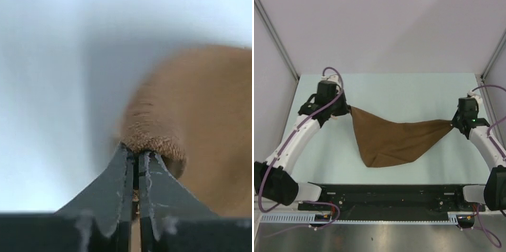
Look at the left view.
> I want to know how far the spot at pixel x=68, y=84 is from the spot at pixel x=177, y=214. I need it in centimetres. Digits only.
27.5
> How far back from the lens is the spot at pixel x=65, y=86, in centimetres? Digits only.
34.1
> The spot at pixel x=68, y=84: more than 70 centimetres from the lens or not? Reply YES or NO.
NO
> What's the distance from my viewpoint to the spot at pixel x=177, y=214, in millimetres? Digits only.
80
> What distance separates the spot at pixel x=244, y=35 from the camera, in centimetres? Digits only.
38.2
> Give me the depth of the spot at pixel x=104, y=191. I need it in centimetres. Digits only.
9.6
